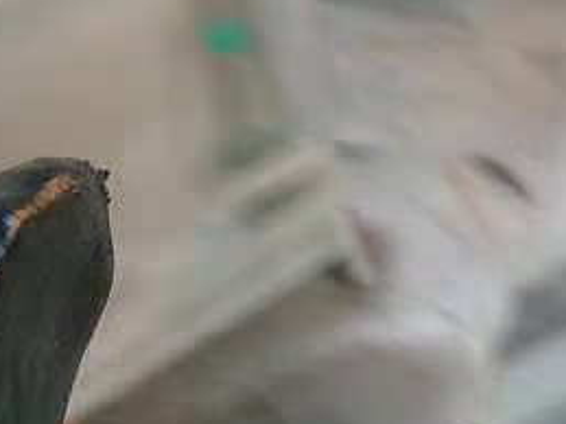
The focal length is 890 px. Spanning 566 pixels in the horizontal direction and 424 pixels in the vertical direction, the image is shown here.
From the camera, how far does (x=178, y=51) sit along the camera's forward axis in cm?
82.3

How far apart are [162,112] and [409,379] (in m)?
0.40

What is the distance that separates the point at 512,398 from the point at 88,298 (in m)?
0.90

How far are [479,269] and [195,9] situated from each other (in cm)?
48.1

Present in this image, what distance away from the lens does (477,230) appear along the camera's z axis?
1123 millimetres

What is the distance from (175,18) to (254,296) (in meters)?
0.32

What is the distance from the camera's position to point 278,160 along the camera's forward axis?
3.093 feet

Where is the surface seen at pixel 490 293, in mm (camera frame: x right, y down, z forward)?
(244, 96, 1042)

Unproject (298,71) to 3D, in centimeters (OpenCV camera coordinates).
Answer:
(1.6, -14.1, 88.6)

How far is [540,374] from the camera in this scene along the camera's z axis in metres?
0.95

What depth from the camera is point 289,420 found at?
3.162 ft

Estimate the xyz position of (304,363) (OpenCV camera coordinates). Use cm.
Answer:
(2.5, 16.9, 101.3)

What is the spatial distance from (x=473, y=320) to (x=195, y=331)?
0.32 m

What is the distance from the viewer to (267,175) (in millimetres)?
931

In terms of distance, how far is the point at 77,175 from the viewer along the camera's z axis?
8.9 cm

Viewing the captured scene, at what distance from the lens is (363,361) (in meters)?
1.00

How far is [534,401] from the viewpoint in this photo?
3.049 feet
